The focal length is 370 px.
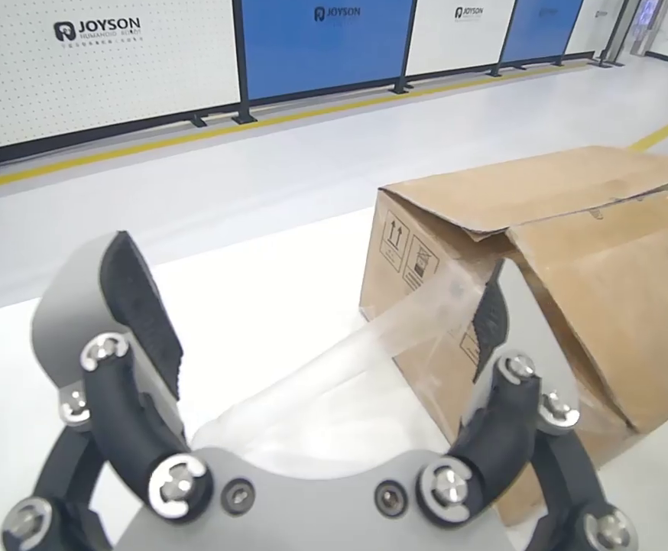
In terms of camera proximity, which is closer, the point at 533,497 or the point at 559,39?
the point at 533,497

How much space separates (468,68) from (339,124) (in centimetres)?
176.3

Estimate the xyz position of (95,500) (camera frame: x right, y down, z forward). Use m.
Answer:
(-0.182, 0.173, 0.273)

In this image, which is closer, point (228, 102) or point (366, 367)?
point (366, 367)

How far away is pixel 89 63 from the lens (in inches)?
63.55

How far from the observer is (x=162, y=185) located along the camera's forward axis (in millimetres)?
1698

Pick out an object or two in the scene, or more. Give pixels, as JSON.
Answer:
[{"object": "box", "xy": [578, 265]}]

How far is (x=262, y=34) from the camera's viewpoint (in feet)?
6.698

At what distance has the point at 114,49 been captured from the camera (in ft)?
5.385

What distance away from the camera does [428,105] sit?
2756mm

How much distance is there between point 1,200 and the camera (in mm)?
1505

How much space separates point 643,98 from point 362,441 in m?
4.548

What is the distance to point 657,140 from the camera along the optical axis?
258.1 cm

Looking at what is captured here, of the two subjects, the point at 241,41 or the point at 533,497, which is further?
the point at 241,41

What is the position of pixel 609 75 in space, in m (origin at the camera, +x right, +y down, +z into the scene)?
(3.068, -2.213, 3.862)

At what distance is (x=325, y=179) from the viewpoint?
6.028 ft

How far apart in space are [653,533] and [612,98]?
164.29 inches

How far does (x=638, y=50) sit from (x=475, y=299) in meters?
6.989
